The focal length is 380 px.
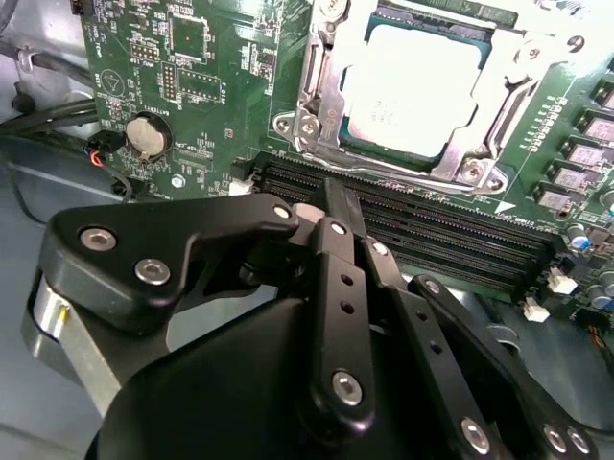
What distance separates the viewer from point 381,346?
9.1 cm

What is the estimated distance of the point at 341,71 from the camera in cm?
14.4

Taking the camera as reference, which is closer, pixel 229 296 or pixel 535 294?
pixel 229 296

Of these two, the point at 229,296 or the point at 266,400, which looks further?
the point at 229,296

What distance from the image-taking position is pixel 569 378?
169mm

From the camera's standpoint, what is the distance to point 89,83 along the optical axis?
7.77 inches

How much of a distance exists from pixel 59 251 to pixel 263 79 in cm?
11.7

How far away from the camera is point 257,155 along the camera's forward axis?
0.177m

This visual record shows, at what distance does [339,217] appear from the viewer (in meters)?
0.135

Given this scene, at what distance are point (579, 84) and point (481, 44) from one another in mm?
39

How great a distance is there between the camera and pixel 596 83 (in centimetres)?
13.2

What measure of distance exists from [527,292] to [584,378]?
45mm

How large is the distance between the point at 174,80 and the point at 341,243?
0.377ft

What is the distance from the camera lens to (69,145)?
230 mm

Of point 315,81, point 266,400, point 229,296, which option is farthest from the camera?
point 315,81

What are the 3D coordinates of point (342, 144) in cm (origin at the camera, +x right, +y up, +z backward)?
(1.6, 3.5, -16.3)

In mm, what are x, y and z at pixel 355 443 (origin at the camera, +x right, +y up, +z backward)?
(8, -37, -64)

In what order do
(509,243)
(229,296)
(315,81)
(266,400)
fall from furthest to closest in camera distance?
(509,243) → (315,81) → (229,296) → (266,400)

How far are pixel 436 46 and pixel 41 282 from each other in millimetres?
134

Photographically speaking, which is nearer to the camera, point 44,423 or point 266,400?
point 266,400

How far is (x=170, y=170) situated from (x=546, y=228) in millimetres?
185

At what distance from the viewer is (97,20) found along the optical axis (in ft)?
0.537

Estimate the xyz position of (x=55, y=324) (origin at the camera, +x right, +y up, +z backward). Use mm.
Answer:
(-50, -20, -76)
